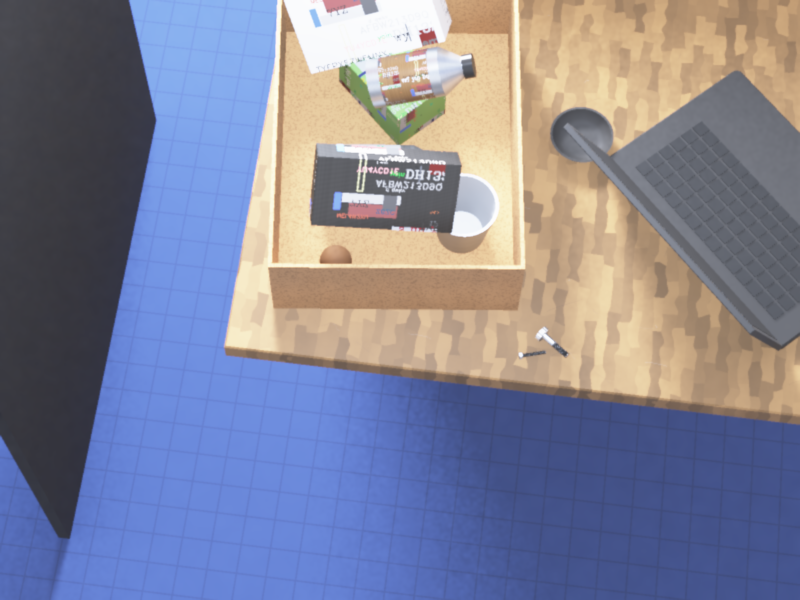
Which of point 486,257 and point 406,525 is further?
point 406,525

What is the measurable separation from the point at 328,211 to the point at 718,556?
1240 mm

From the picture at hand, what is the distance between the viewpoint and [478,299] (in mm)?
2180

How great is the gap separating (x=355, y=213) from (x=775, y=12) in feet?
2.213

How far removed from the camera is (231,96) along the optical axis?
3397mm

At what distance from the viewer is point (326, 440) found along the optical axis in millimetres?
3119

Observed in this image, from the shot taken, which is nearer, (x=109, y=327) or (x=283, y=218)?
(x=283, y=218)

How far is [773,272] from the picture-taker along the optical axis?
221.9 cm

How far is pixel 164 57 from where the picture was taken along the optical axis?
3430mm

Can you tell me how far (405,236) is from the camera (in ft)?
7.366

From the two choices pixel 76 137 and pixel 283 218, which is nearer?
pixel 283 218

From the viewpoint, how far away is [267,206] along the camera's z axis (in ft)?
7.426

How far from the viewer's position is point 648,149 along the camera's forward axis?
228.9 cm

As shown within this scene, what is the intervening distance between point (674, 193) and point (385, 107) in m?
0.379

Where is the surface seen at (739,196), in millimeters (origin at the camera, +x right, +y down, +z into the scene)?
(427, -130, 2262)

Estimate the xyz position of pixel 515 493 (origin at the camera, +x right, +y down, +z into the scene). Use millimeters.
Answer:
(198, 332, 3084)

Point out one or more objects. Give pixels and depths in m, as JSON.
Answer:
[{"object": "box", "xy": [384, 188], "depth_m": 2.106}, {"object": "laptop", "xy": [723, 199], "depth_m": 2.260}]

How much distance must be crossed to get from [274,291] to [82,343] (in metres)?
0.883
